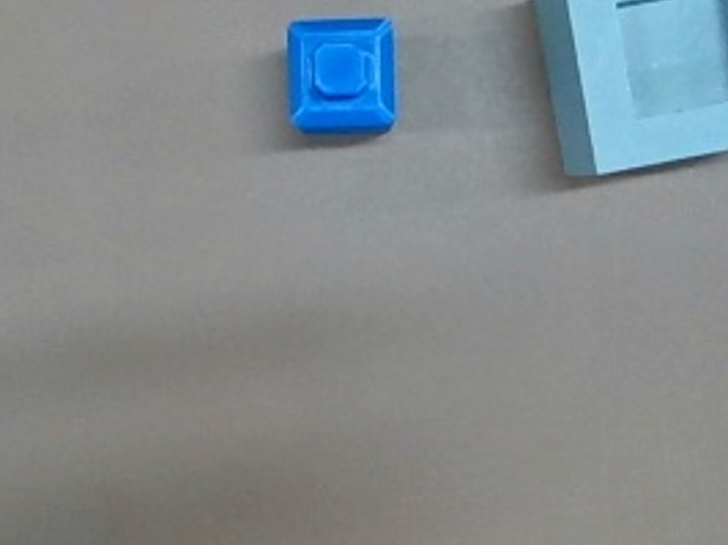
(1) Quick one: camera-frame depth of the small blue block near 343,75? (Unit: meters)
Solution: 0.454
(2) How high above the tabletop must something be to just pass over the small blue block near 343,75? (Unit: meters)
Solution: 0.066
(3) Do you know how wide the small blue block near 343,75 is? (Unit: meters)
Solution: 0.046
